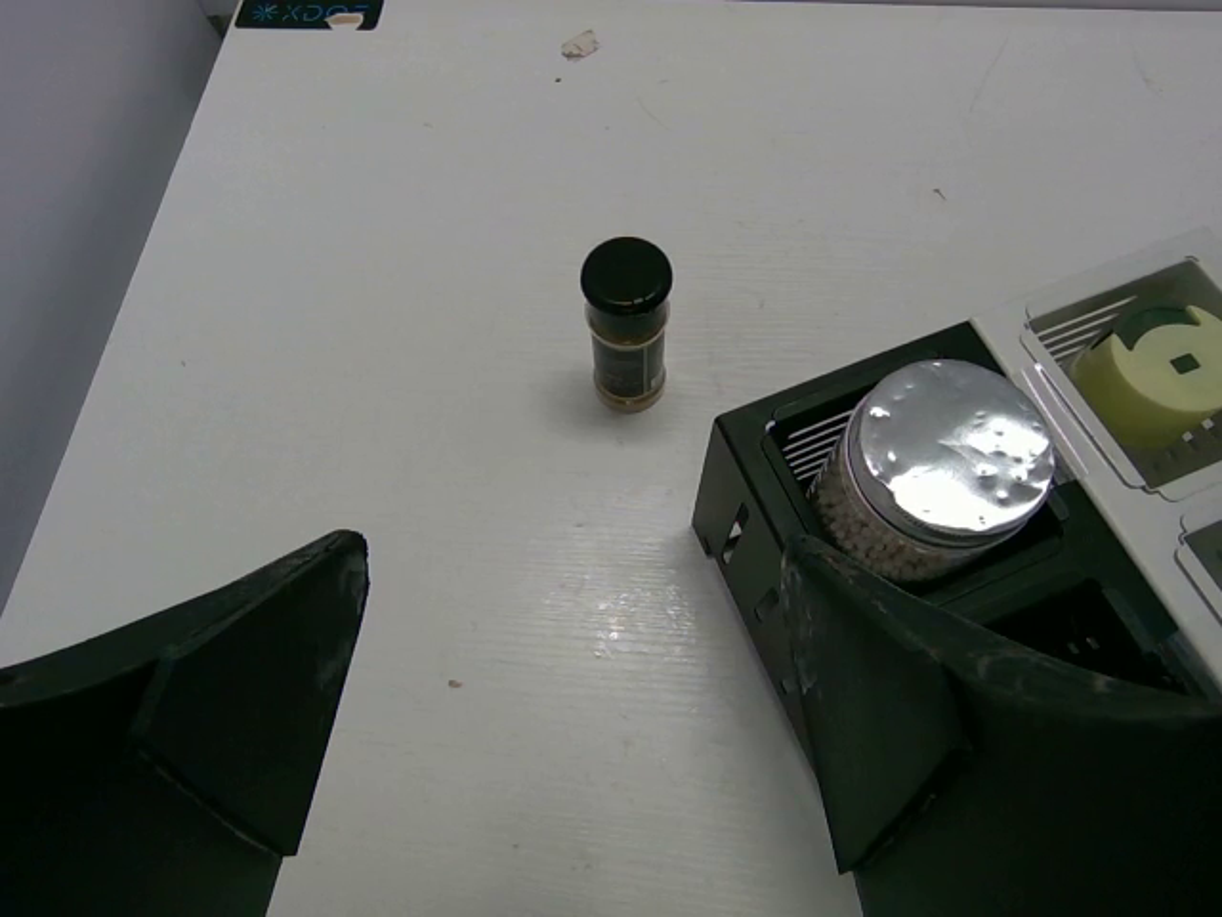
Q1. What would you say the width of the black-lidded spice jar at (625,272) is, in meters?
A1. Best guess: 0.035 meters.

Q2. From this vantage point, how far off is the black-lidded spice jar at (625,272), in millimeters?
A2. 332 millimeters or so.

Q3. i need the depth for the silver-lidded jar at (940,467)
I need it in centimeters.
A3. I'd say 21.6 centimeters.

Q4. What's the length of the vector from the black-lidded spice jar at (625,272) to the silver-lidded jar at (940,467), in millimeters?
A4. approx 168 millimeters

